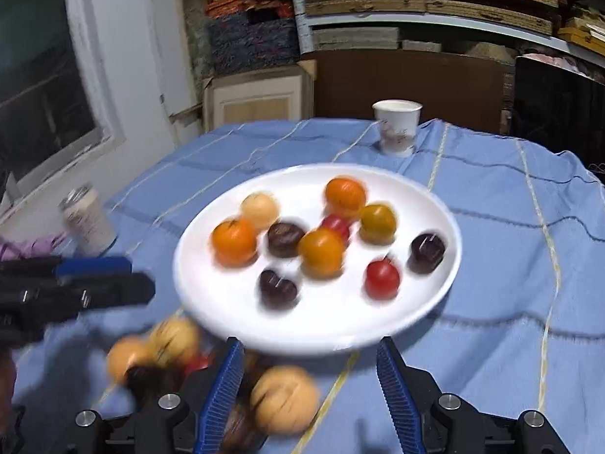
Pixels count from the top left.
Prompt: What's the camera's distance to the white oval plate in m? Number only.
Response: 0.224

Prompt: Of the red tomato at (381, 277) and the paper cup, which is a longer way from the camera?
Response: paper cup

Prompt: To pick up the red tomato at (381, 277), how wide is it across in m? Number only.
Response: 0.027

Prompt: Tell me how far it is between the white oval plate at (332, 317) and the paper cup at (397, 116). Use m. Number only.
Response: 0.333

